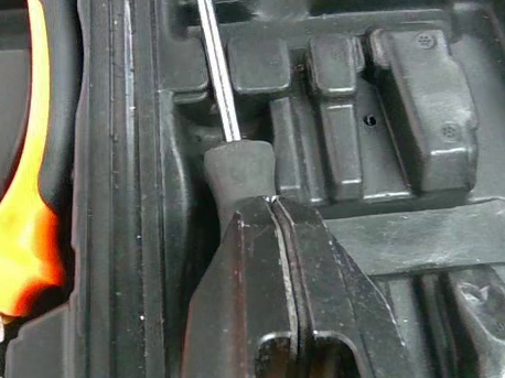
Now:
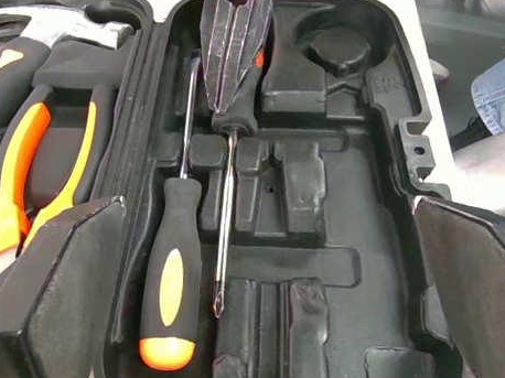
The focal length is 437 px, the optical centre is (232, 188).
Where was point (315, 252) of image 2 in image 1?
[450, 214]
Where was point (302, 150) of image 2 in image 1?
[419, 47]
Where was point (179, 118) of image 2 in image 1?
[186, 10]
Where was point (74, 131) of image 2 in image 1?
[10, 56]
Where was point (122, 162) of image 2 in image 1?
[117, 106]
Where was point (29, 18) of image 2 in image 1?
out of view
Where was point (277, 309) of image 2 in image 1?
[426, 324]
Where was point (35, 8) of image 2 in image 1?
out of view
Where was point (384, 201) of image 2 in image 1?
out of view
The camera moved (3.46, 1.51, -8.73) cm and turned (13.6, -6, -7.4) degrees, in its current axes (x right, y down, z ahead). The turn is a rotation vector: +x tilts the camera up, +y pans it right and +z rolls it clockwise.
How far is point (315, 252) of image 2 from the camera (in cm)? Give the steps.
In image 1: (450, 214)
Lens distortion: small
With the camera's turn undone = (450, 214) rotated by (-13.6, 6, 7.4) degrees = (511, 362)
Shift in x = 511 - 315 = 196 px
Pixels from centre = 511 - 232 = 279 px
Depth = (focal length * move right - pixels from centre * move ahead) / shift = (437 * 3.46 - 279 * (-8.73)) / 196 = (1512.02 - (-2435.67)) / 196 = 3947.69 / 196 = 20.1 cm
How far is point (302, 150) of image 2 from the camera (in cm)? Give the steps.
In image 1: (419, 47)
Lens distortion: small
With the camera's turn undone = (419, 47) rotated by (-13.6, 6, 7.4) degrees = (477, 179)
Shift in x = 477 - 302 = 175 px
Pixels from centre = 477 - 232 = 245 px
Depth = (focal length * move right - pixels from centre * move ahead) / shift = (437 * 3.46 - 245 * (-8.73)) / 175 = (1512.02 - (-2138.85)) / 175 = 3650.87 / 175 = 20.9 cm
